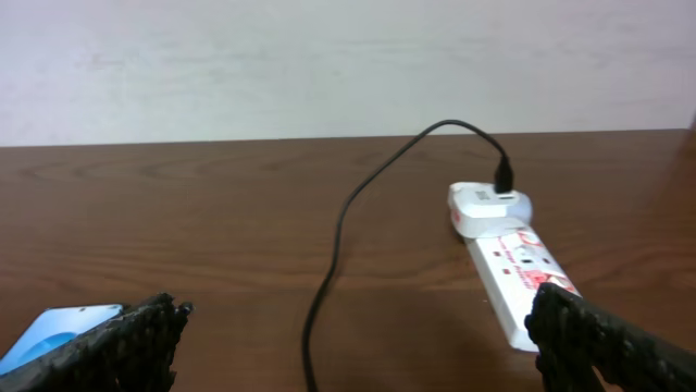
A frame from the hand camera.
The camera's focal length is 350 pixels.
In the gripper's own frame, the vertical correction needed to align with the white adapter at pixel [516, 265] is 108 mm down.
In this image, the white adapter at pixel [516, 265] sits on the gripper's right.
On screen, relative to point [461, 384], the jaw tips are higher.
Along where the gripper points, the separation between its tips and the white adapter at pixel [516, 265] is 177 mm.
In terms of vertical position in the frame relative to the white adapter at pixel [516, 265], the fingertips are further down.
